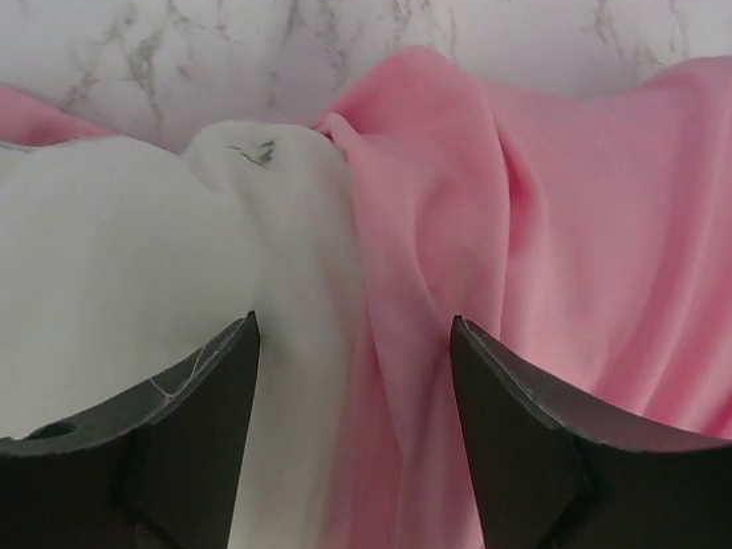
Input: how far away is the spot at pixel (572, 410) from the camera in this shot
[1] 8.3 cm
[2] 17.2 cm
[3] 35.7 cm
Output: [1] 8.3 cm
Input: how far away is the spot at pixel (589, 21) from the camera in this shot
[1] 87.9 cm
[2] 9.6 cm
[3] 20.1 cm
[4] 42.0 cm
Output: [4] 42.0 cm
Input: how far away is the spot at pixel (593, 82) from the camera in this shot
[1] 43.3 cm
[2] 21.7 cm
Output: [1] 43.3 cm
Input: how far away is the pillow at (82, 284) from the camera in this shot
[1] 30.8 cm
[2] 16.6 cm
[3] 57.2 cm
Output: [2] 16.6 cm
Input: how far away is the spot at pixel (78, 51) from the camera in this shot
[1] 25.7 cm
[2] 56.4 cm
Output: [1] 25.7 cm
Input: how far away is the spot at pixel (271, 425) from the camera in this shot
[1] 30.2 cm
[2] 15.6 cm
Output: [2] 15.6 cm
